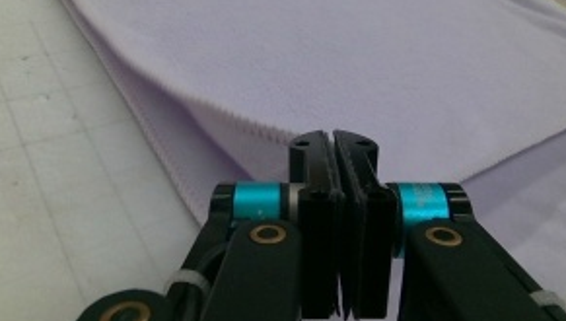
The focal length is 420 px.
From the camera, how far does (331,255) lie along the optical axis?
0.082 meters

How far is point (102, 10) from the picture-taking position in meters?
0.206

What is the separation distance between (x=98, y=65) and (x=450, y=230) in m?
0.160

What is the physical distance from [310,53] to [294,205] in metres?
0.157

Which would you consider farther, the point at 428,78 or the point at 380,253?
the point at 428,78

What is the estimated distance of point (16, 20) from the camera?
0.606ft

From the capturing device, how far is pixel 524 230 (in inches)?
7.01

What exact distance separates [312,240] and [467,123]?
17.2cm

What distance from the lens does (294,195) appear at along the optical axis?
0.283 feet

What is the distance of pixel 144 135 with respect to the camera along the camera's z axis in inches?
6.29

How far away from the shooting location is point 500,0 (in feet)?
1.204

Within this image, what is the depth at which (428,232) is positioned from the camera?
0.073 m

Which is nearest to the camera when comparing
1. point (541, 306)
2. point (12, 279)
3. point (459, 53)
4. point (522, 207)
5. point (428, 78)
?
point (541, 306)

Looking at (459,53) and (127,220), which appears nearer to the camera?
(127,220)

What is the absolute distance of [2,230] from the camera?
122 mm

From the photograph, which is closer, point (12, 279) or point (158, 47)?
point (12, 279)

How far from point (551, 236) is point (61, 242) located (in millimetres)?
189

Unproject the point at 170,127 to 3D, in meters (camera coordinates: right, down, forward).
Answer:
(-0.044, -0.013, 0.165)

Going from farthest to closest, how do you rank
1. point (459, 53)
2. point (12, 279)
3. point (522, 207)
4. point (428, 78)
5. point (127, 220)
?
point (459, 53)
point (428, 78)
point (522, 207)
point (127, 220)
point (12, 279)

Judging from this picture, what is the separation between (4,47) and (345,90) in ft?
0.496

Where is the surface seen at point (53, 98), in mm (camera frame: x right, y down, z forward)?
(-87, -24, 160)

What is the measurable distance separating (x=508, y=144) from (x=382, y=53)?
86 mm

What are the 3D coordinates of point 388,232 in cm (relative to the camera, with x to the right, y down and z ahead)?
(2.0, 1.4, 8.0)
